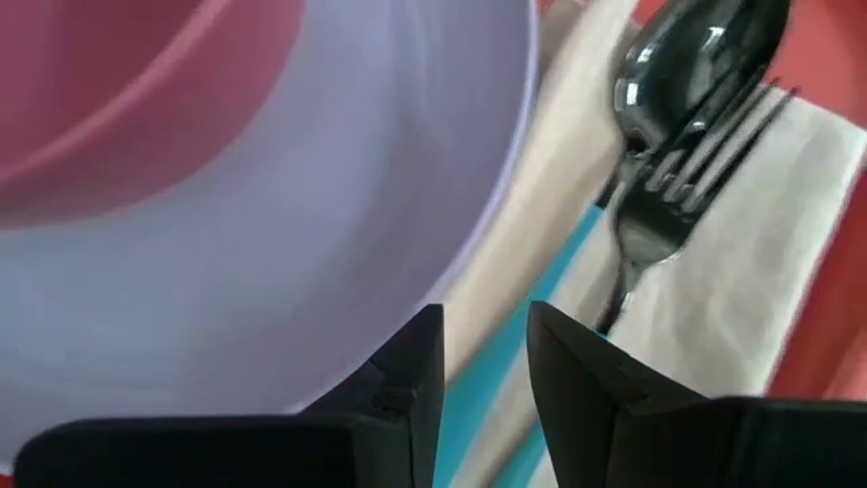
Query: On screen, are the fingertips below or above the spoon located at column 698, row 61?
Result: The fingertips appear below the spoon located at column 698, row 61 in the image.
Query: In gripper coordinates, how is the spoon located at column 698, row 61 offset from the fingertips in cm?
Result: Expressed in the hand's own frame, the displacement to the spoon located at column 698, row 61 is 7.2cm right, 6.2cm up and 5.7cm forward.
